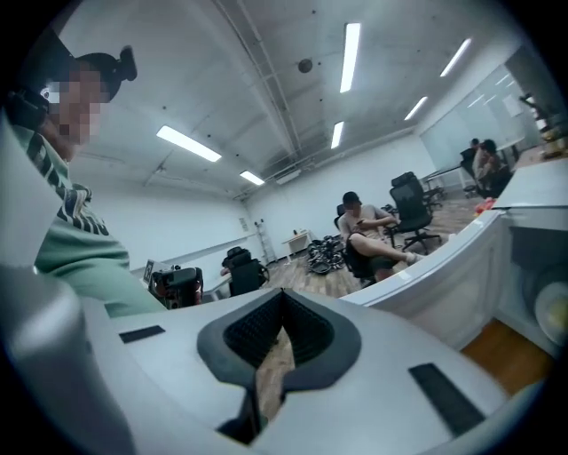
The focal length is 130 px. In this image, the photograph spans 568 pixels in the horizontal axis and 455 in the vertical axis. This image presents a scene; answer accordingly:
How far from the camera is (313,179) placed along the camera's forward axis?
16.268ft

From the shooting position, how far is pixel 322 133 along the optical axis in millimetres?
4046

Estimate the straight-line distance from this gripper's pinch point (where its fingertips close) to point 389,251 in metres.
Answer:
1.058

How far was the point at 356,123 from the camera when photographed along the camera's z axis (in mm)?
3828

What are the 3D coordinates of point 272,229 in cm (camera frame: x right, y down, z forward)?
(-51.2, 9.5, 552.8)

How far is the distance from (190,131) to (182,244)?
7.453ft

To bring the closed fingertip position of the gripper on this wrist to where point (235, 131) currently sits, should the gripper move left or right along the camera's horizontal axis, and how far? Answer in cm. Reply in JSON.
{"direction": "left", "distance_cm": 108.5}

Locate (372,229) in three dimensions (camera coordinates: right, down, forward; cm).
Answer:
(93.4, 2.4, 129.0)

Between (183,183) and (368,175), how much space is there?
5894 millimetres

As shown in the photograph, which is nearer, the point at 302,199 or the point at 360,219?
the point at 360,219

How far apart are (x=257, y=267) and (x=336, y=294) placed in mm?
1155

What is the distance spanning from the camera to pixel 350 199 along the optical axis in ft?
4.316

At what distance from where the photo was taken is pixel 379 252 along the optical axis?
862 mm

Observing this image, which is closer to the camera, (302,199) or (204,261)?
(204,261)

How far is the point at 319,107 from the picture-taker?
2788 millimetres

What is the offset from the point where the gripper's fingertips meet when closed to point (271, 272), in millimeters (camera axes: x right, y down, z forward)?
(-451, 1407, 4103)

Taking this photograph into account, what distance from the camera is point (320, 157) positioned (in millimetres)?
4511

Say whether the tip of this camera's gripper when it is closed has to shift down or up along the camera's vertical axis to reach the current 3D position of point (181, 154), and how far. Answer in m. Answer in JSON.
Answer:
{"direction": "up", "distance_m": 1.576}

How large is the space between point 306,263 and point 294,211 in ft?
7.521

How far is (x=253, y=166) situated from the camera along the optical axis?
4.124m

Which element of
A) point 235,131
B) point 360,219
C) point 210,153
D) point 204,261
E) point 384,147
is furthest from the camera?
point 384,147

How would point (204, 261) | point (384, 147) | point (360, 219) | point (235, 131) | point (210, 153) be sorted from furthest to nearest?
1. point (384, 147)
2. point (204, 261)
3. point (235, 131)
4. point (210, 153)
5. point (360, 219)

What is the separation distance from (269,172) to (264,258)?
343.3 cm

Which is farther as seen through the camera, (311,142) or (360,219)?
(311,142)

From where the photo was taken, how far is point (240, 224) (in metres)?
4.914

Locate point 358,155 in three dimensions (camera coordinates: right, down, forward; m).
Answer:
(2.795, -2.710, 4.351)

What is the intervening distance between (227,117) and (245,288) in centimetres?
302.6
